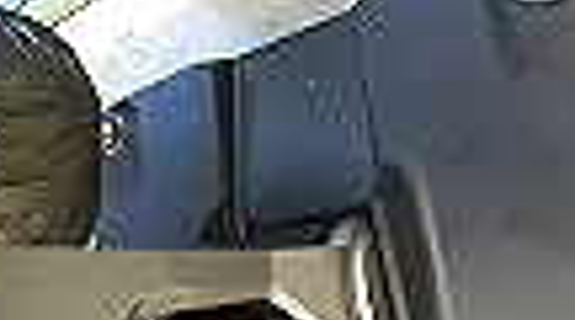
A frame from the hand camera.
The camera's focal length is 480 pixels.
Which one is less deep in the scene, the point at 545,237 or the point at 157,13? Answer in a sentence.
For the point at 545,237 versus the point at 157,13, closer to the camera is the point at 545,237.
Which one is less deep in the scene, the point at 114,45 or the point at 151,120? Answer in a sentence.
For the point at 114,45 versus the point at 151,120, closer to the camera is the point at 151,120.
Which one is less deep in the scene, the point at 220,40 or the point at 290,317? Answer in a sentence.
For the point at 220,40 versus the point at 290,317, closer to the camera is the point at 290,317.
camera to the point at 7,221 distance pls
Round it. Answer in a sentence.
From where the picture was taken, the point at 7,221 is about 0.31 m away.
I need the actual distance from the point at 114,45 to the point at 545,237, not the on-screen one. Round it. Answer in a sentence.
The straight-line distance between the point at 114,45 and the point at 545,237 is 0.90 m.
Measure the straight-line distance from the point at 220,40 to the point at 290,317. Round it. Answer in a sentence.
distance from the point at 220,40 to the point at 290,317 is roughly 0.65 m
